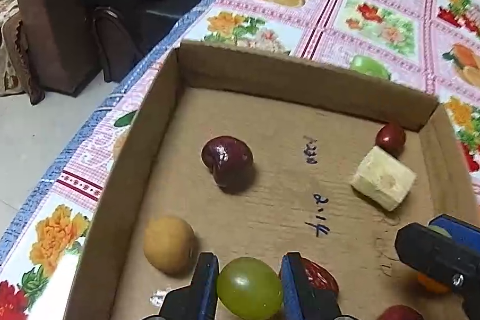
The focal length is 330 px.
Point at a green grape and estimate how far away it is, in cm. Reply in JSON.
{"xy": [249, 289], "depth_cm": 12.1}
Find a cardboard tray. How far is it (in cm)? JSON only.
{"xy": [308, 78], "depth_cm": 22.2}
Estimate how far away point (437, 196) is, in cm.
20.4
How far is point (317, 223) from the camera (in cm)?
18.7
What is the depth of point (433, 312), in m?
0.16
